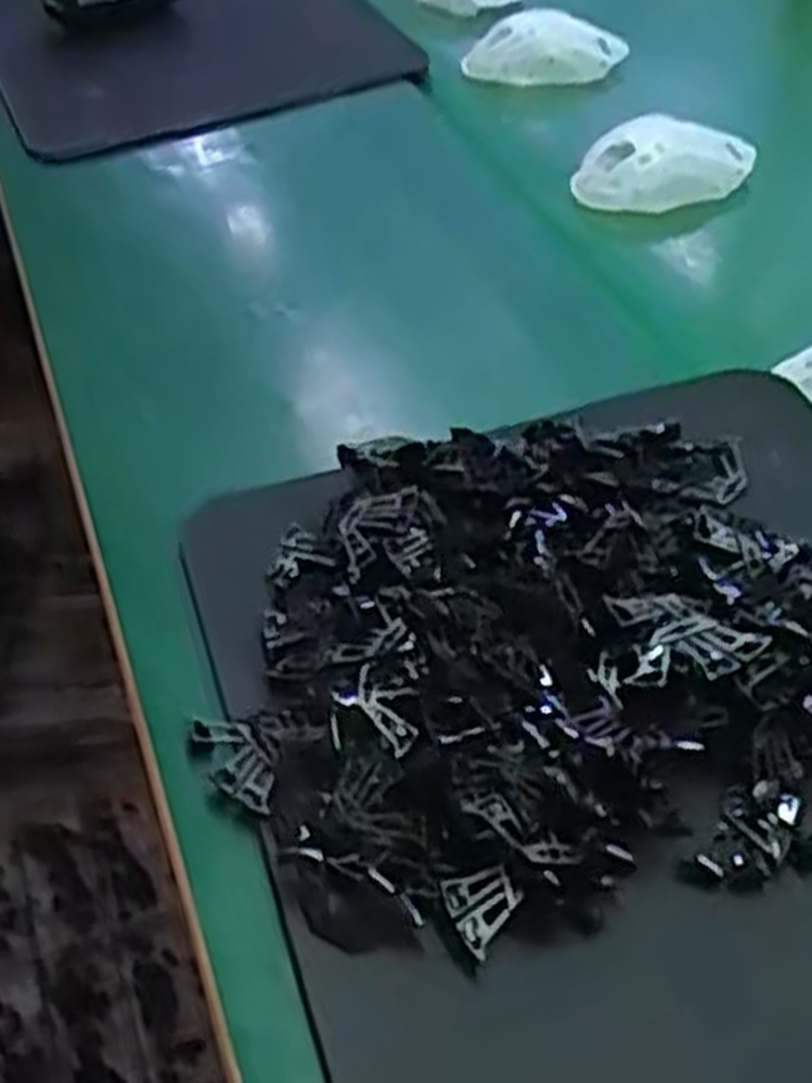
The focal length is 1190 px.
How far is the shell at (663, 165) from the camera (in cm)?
75.4
